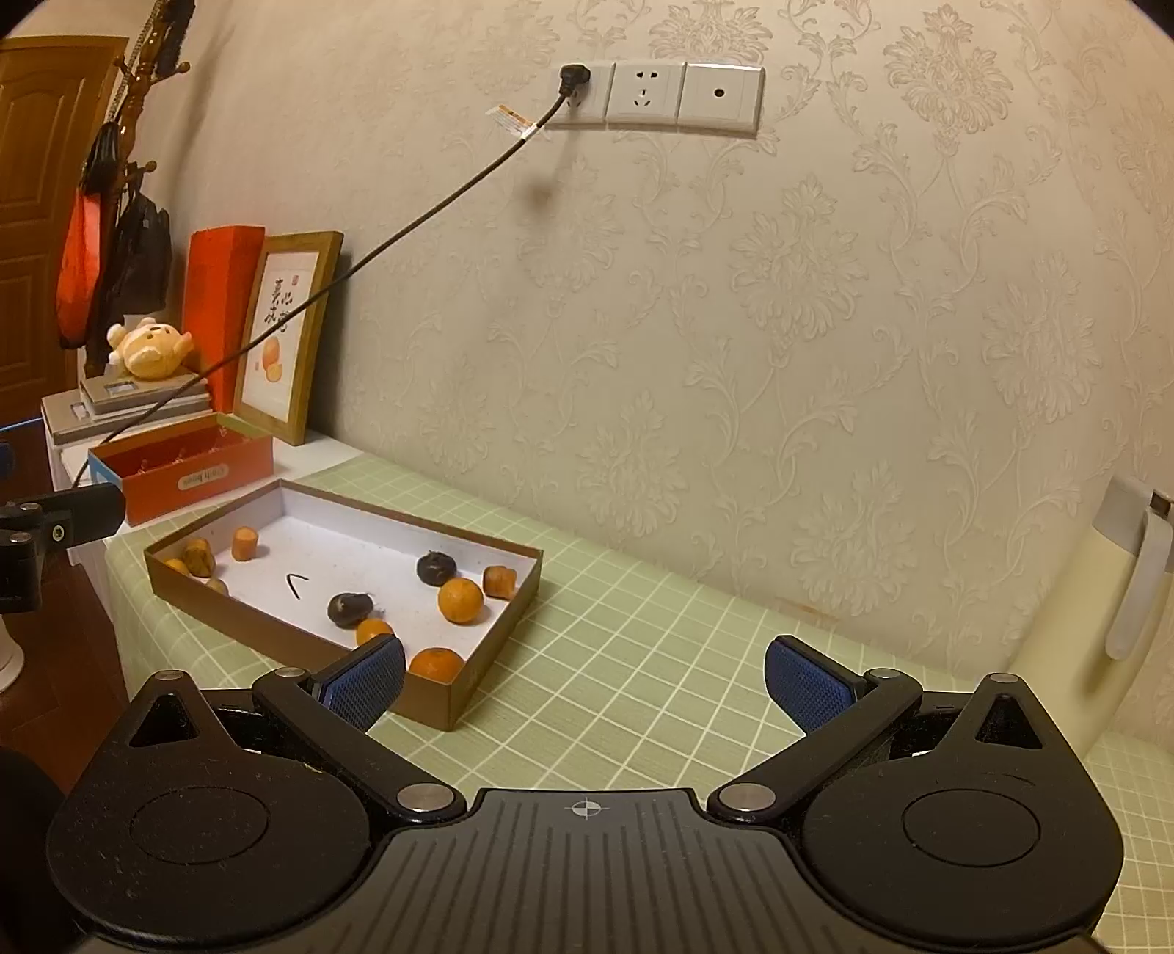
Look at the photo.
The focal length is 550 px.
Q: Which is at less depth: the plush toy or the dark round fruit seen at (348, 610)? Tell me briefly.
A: That would be the dark round fruit.
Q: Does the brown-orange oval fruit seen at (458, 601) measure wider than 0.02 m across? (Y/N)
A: Y.
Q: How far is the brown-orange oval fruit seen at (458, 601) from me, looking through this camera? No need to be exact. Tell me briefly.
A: It's 0.46 m away.
